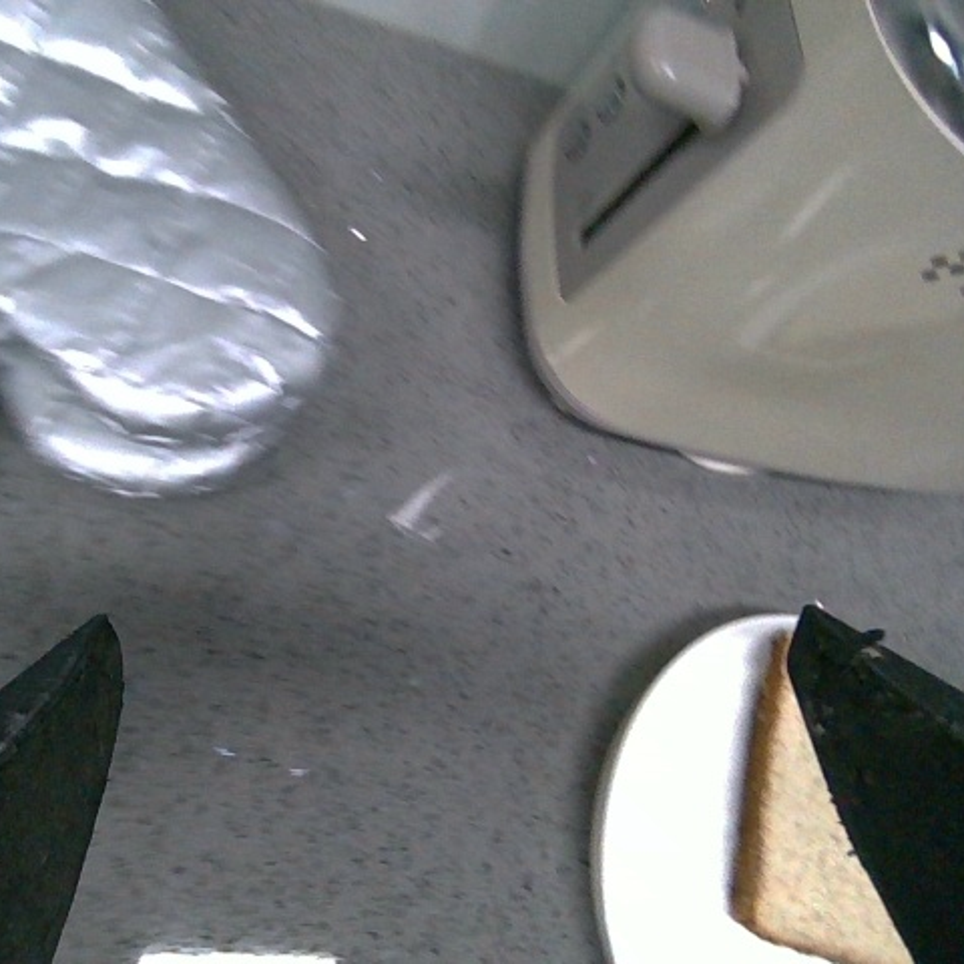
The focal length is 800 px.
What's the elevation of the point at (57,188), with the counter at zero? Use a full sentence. Relative to the counter, the height of the point at (57,188) is 3.6 cm.
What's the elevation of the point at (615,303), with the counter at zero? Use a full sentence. The point at (615,303) is 7.1 cm above the counter.
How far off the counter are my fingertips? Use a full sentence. The fingertips are 16.9 cm off the counter.
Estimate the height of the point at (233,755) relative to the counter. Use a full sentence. Measured up from the counter, the point at (233,755) is at 0.0 cm.
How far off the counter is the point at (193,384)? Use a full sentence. Measured up from the counter, the point at (193,384) is at 4.8 cm.
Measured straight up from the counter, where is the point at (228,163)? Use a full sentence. Relative to the counter, the height of the point at (228,163) is 4.4 cm.
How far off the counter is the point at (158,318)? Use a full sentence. Measured up from the counter, the point at (158,318) is at 4.6 cm.
